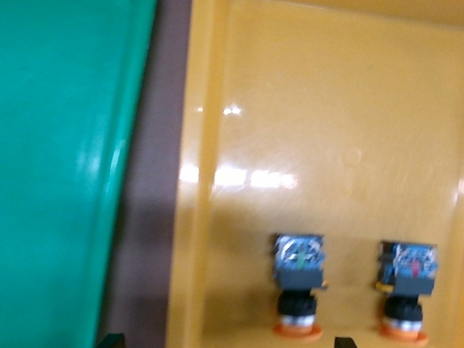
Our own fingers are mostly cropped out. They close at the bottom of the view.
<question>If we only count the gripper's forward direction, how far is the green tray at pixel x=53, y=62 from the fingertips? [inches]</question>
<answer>4.4 in</answer>
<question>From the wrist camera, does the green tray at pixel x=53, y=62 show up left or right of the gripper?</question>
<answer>Left</answer>
